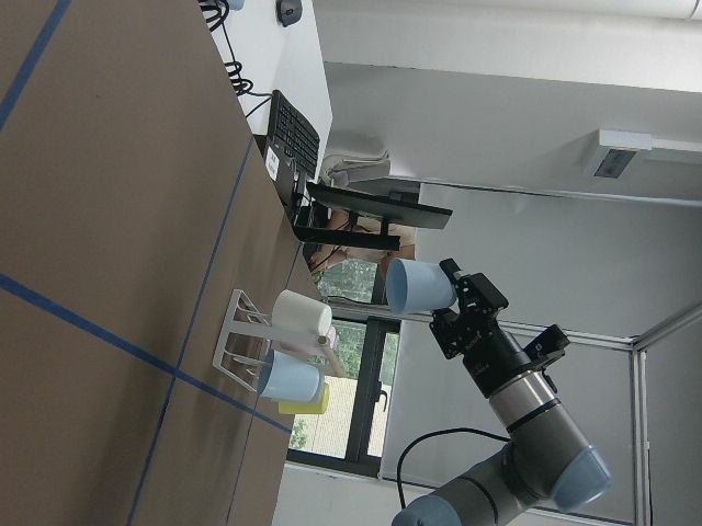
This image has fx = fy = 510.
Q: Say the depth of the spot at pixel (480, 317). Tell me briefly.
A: About 70.0 cm from the camera.
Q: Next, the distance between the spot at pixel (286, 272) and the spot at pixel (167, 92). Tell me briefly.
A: Roughly 61.8 cm.
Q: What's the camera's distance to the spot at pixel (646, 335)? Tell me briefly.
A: 133.4 cm, roughly.
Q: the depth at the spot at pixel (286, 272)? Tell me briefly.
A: Depth: 115.2 cm.
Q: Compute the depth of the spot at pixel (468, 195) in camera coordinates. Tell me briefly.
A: I'd say 308.1 cm.
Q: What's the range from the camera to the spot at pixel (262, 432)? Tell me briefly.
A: Estimated at 113.4 cm.
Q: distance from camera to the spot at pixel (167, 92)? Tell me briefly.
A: Approximately 57.4 cm.
